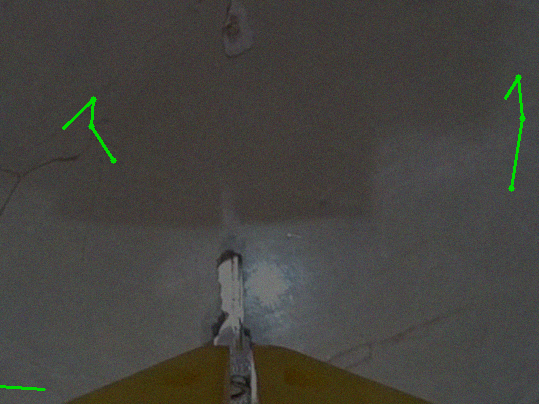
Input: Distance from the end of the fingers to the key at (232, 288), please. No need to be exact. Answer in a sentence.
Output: The straight-line distance between the gripper tips and the key at (232, 288) is 3cm.
